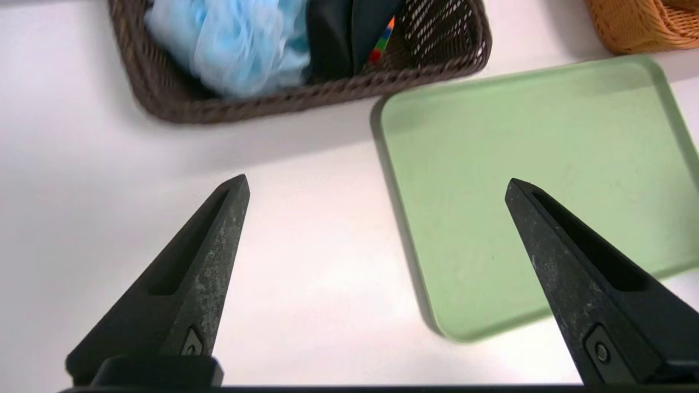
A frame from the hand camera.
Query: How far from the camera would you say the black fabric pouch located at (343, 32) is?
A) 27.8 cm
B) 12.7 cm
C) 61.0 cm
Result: A
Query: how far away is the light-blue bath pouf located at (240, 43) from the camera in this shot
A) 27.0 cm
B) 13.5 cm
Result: A
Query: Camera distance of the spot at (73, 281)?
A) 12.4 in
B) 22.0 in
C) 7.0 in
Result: A
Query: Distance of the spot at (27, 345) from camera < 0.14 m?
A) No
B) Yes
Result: A
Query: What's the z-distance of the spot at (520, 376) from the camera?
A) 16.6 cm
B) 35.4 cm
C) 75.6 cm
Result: B
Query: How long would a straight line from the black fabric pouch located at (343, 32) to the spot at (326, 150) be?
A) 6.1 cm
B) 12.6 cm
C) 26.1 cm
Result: B
